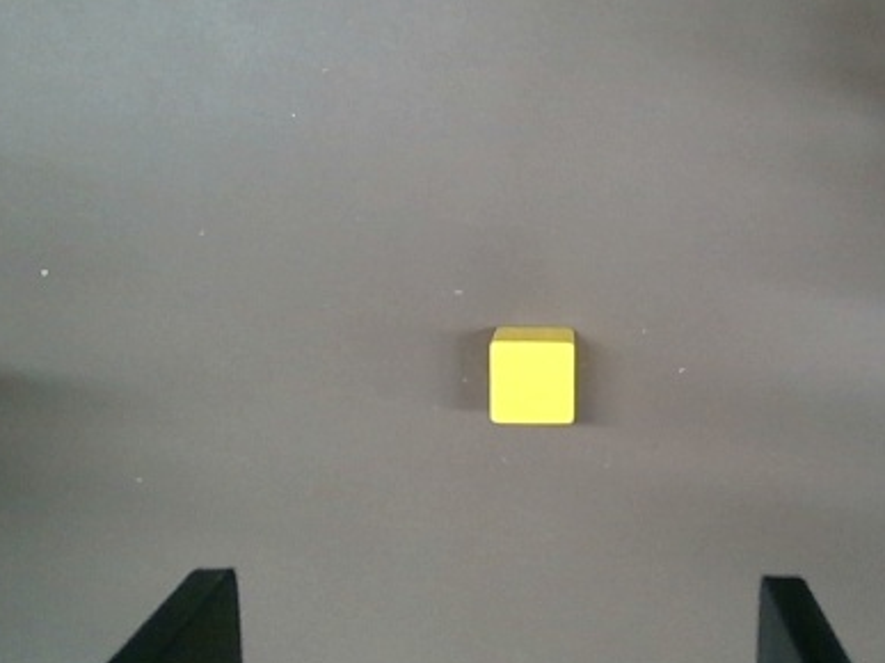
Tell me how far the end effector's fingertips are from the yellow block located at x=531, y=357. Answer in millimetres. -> 356
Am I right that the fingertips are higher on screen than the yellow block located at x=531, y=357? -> no
